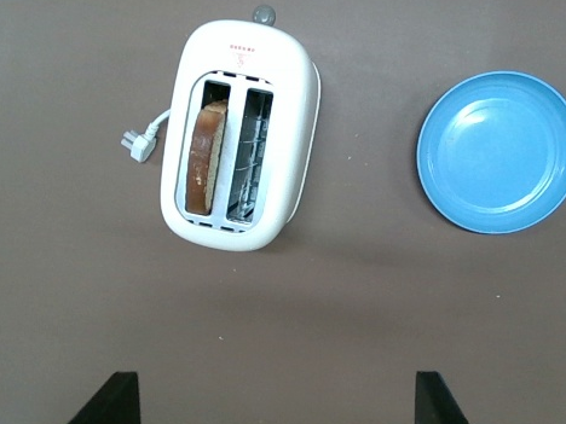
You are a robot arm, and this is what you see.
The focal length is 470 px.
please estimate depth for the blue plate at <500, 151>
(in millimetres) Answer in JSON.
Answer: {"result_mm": 570}
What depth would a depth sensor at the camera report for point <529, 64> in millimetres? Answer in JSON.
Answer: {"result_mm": 558}
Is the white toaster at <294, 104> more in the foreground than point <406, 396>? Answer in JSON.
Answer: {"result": true}
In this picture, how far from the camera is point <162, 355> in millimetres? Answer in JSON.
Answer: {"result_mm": 679}
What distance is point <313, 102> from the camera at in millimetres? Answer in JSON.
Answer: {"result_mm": 517}
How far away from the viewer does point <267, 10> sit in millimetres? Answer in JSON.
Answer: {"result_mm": 479}
